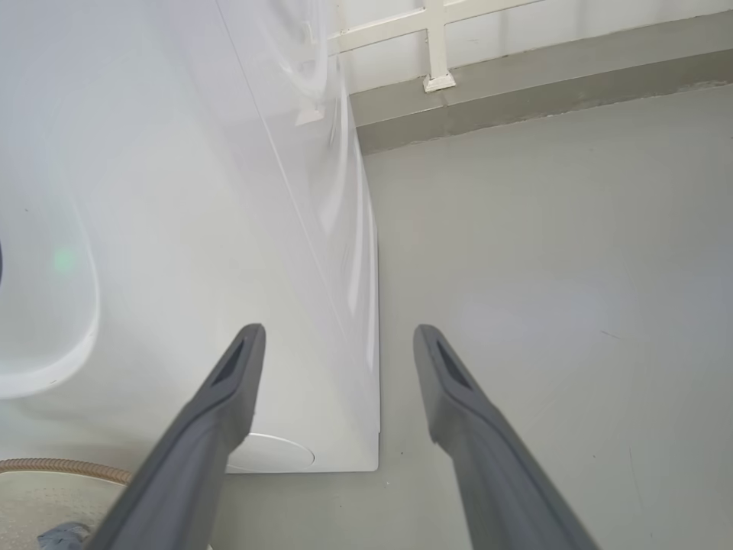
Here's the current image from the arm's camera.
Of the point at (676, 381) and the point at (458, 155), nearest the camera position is the point at (676, 381).
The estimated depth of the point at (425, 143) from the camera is 852 mm.
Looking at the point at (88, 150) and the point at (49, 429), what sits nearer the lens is the point at (88, 150).
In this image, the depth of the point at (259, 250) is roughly 158 mm.
